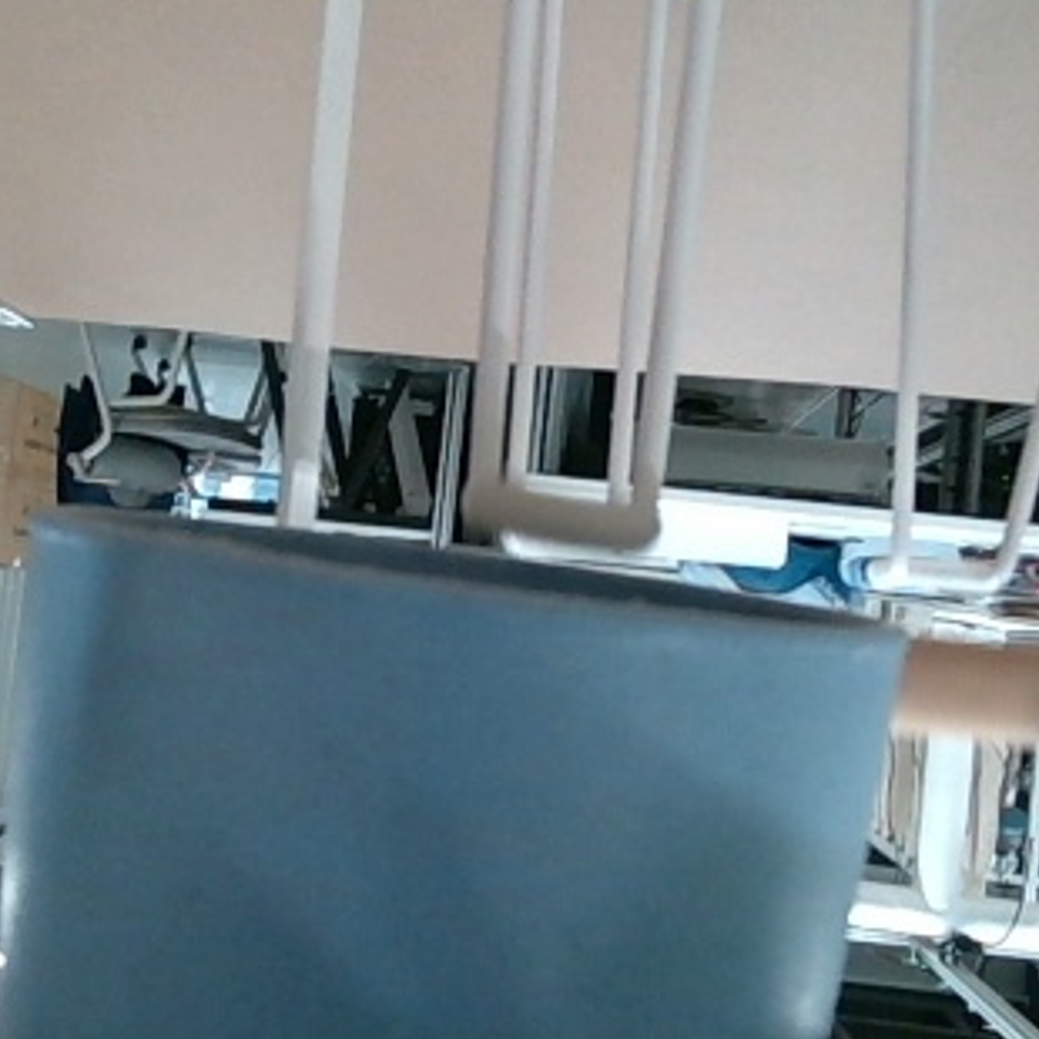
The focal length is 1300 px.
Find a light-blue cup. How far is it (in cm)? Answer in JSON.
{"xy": [427, 889], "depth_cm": 9.0}
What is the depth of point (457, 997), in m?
0.09
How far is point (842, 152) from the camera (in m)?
0.45
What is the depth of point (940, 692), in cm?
16.8
